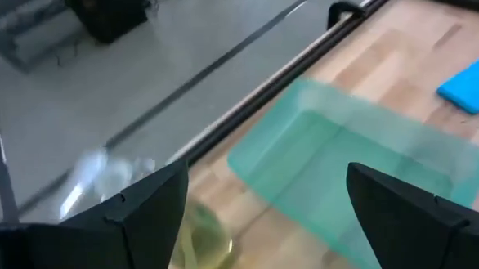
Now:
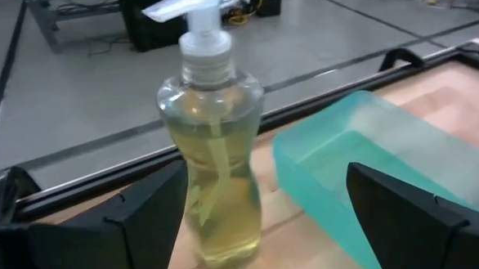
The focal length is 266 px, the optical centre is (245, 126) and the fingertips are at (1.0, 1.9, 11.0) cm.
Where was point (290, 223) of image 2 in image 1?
[262, 217]
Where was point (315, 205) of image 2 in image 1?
[282, 196]
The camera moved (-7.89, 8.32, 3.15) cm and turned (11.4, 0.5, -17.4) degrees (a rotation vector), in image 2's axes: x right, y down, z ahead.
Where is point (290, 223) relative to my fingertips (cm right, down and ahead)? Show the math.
In image 1: (262, 217)
Lens distortion: small
Without the rotation = (262, 217) rotated by (-11.4, -0.5, 17.4) degrees = (222, 281)
Shift in x = 222 - 290 = -68 px
Pixels from centre = 222 - 245 = -23 px
Depth = (focal length * move right - pixels from centre * move ahead) / shift = (266 * (-7.89) - (-23) * 3.15) / (-68) = (-2098.74 - (-72.45)) / (-68) = -2026.29 / (-68) = 29.8 cm
Right of the camera = (x - centre x) * depth / focal length = (290 - 245) * 29.8 / 266 = 5.0 cm
Down from the camera = (y - centre y) * depth / focal length = (223 - 126) * 29.8 / 266 = 10.9 cm
Offset = (right, down, depth) - fingertips = (5.0, 10.9, 29.8) - (1.0, 1.9, 11.0) = (4.0, 9.0, 18.8) cm
Between the fingers? no
